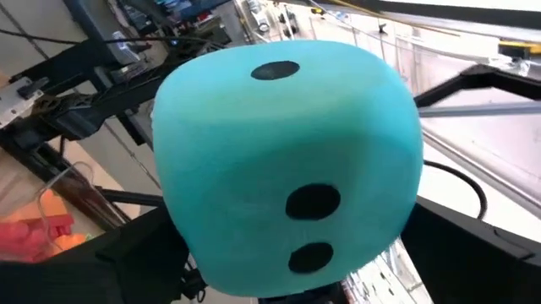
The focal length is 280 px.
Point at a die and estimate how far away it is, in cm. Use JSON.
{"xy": [283, 160], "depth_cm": 6.3}
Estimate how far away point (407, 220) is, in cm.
9.2
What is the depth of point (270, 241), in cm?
7.5
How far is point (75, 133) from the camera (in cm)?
49.8
